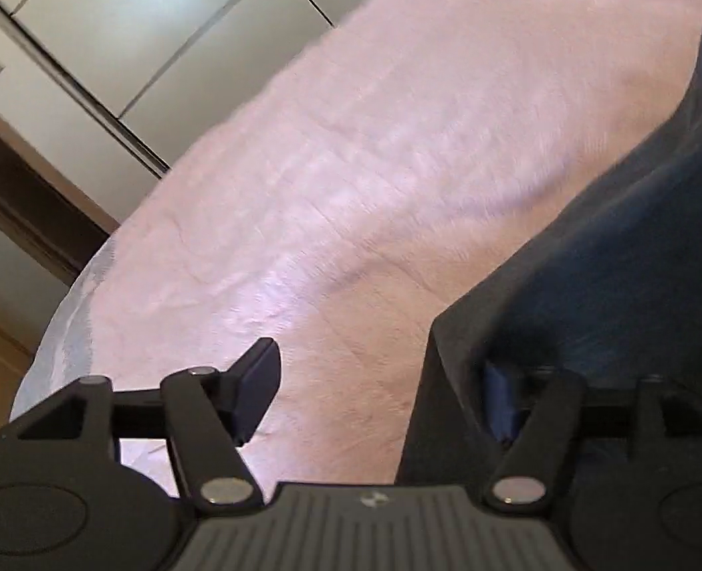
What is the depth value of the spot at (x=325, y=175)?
563 mm

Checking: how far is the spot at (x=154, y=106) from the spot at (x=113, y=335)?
1244 mm

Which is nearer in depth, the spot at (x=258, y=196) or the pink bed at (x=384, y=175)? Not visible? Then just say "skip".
The pink bed at (x=384, y=175)

